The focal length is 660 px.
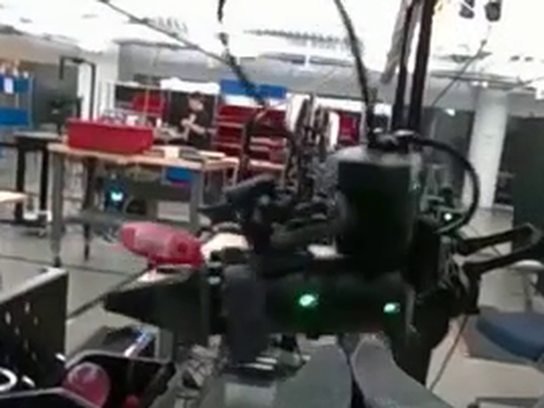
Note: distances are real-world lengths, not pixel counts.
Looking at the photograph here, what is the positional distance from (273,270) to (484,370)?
375.0 cm

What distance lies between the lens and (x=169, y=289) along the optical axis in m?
0.438

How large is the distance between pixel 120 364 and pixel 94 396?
0.167 meters

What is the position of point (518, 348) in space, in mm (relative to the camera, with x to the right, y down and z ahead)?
(1136, 663, 2947)

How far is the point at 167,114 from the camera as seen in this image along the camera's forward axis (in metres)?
5.696

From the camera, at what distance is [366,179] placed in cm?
42.7

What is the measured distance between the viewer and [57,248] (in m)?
5.115

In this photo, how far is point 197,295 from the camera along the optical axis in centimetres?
43.8

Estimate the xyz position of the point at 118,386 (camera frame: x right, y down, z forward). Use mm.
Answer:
(-116, 139, 492)

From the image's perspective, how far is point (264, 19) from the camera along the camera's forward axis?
18.201ft

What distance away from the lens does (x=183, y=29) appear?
5777 mm

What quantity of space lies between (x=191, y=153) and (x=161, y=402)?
4.821m

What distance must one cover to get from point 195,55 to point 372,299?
18.493 feet

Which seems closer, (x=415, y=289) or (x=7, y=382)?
(x=7, y=382)

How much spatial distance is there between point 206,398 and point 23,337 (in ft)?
8.687

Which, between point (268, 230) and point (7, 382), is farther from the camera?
point (268, 230)

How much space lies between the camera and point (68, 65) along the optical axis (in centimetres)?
588.2

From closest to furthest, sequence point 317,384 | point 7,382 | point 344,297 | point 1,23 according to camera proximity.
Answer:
1. point 317,384
2. point 7,382
3. point 344,297
4. point 1,23

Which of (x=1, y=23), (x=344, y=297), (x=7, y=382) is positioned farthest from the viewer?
(x=1, y=23)

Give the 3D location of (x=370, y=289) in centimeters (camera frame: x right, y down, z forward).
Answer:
(6.7, 5.8, 44.2)

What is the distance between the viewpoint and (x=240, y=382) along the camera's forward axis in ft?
10.259
